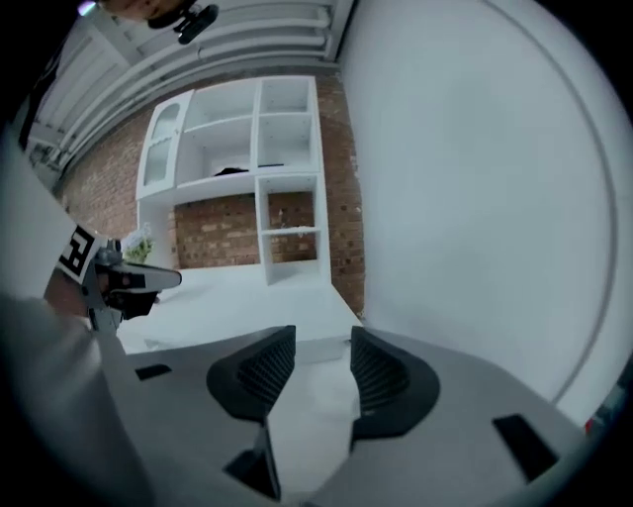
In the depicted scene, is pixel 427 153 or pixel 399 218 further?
pixel 399 218

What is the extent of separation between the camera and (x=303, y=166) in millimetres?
590

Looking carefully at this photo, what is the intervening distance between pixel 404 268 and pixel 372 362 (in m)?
0.608

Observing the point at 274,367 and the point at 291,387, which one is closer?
the point at 274,367

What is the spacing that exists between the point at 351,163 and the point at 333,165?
12.7 cm

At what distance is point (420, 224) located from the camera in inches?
18.54

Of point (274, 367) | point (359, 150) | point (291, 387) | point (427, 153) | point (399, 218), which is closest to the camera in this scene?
point (274, 367)

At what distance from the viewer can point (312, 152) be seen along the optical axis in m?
0.689

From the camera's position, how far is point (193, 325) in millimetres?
331

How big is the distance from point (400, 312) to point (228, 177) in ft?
3.201

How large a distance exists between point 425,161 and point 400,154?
15.5 cm

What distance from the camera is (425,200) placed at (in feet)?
1.411

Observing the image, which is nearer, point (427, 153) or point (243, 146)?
point (427, 153)

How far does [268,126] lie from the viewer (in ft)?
2.021

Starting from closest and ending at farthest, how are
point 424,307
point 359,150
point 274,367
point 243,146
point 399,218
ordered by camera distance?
point 274,367, point 424,307, point 399,218, point 243,146, point 359,150

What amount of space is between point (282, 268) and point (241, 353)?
756mm

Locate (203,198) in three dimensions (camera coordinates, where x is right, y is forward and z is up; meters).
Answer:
(-0.687, 0.726, 0.321)

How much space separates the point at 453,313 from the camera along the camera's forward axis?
1.112 ft

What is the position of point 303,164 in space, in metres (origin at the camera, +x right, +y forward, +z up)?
(-0.096, 0.818, 0.528)

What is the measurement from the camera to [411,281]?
1.768 feet

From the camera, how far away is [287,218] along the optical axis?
0.896 m

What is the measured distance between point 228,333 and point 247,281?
1.367ft

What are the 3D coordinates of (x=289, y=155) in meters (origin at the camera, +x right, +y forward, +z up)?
(-0.181, 0.801, 0.585)
